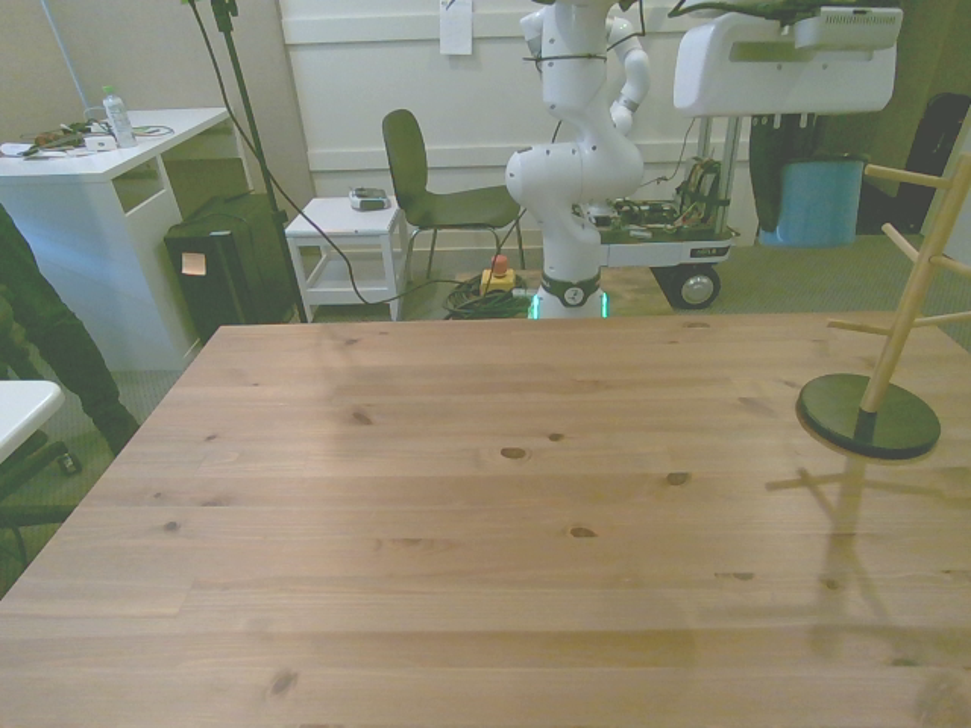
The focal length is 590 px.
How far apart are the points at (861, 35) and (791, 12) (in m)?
0.073
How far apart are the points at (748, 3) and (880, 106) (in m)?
0.169
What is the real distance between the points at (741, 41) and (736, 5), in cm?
2.9
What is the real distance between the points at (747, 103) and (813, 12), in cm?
7.9
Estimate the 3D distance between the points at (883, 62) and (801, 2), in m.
0.110
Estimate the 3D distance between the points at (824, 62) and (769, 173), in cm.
9.4
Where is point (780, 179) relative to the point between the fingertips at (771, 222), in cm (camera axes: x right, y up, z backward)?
-0.3, 3.2, 2.3
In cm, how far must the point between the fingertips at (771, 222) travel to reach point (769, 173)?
4.8
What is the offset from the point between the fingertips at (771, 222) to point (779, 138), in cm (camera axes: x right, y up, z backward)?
-1.0, 6.4, 3.5
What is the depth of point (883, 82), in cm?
51.6
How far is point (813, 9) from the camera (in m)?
0.468
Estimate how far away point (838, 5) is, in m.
0.471
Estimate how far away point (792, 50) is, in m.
0.489
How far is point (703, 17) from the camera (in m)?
0.491
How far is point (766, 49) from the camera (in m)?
0.484
